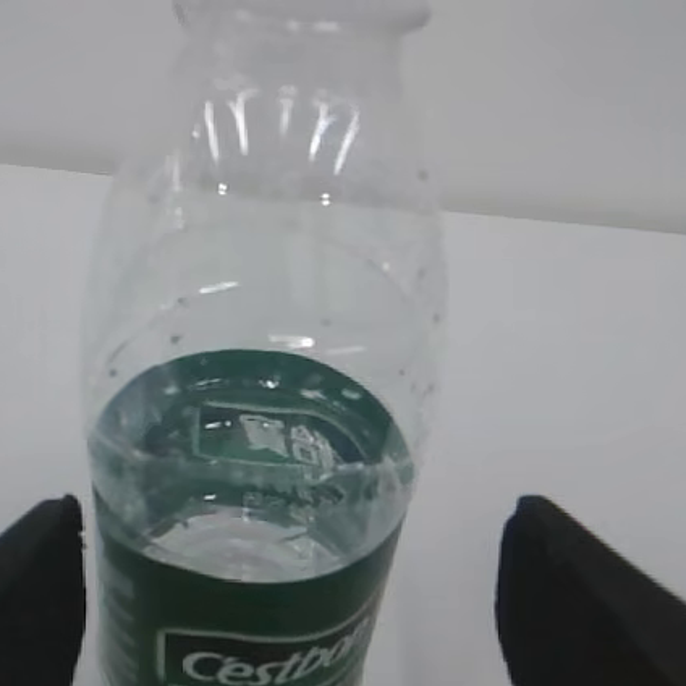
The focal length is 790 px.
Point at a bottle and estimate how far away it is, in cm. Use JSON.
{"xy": [266, 303], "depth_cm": 32.8}
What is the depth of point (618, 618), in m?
0.083
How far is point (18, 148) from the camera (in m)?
0.424
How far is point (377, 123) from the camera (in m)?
0.409
